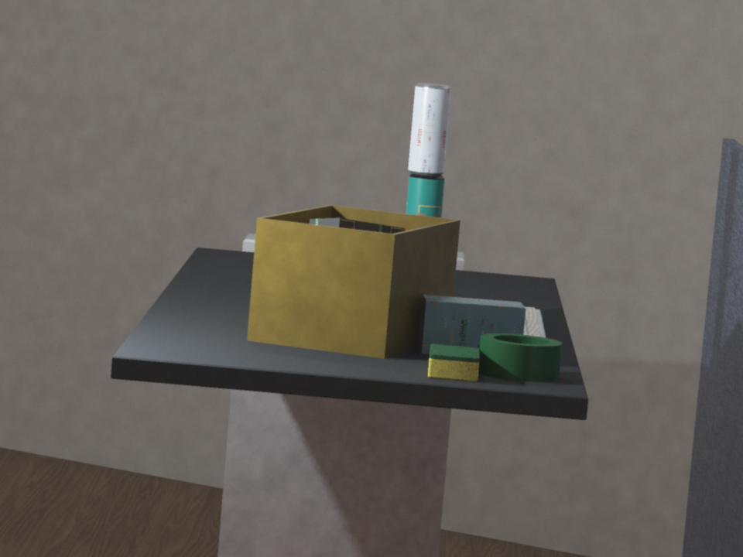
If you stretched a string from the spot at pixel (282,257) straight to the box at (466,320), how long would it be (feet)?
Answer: Somewhere around 0.9 feet.
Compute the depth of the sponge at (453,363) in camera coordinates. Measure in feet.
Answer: It's 13.7 feet away.
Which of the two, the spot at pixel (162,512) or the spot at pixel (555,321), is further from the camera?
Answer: The spot at pixel (162,512) is deeper.
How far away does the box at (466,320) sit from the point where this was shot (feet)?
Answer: I'd estimate 14.4 feet.
